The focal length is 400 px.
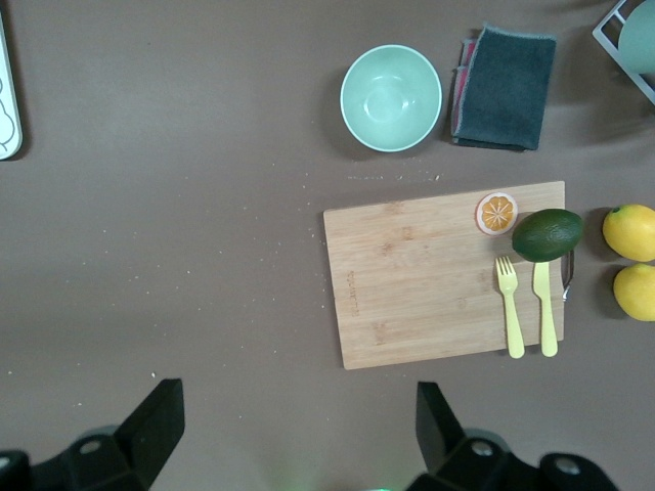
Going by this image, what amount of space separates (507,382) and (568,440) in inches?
6.09

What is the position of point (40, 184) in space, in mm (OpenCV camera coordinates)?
(-391, -84, 529)

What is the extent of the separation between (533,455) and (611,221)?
39.4cm

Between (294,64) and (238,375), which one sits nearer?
(294,64)

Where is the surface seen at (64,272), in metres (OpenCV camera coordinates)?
(-0.376, 0.036, 0.556)

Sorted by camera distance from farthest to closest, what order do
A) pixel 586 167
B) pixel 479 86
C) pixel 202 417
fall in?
pixel 202 417, pixel 586 167, pixel 479 86

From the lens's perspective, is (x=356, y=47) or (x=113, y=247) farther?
(x=113, y=247)

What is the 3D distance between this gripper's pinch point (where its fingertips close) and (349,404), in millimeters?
486

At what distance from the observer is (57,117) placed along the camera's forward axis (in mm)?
511

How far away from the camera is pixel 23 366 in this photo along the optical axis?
1.922 feet

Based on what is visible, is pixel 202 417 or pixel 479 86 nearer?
pixel 479 86

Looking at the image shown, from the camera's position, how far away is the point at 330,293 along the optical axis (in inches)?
22.49

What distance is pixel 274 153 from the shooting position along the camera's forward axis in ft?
1.73

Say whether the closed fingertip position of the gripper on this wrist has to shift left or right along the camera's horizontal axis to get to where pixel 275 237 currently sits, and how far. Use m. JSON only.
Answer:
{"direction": "left", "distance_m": 0.065}

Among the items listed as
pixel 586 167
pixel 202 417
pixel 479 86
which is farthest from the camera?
pixel 202 417

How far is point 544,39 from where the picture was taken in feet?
1.60

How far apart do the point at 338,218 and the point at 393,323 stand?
17.2 cm

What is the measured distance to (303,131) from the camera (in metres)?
0.52

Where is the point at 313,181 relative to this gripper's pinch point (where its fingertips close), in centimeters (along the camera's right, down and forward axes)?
(-1.1, -14.8, 37.2)

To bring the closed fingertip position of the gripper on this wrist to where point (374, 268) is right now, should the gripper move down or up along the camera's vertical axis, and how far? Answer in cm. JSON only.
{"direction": "up", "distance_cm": 3.0}

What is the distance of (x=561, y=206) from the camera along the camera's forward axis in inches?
21.09

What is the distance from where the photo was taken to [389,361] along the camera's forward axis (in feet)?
1.91

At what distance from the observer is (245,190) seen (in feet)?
1.76

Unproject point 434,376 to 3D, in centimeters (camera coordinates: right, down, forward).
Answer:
(15.9, 19.9, 60.3)

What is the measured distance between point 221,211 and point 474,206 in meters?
0.34

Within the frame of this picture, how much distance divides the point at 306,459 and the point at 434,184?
474 millimetres

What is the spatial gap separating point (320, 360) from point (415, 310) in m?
0.16
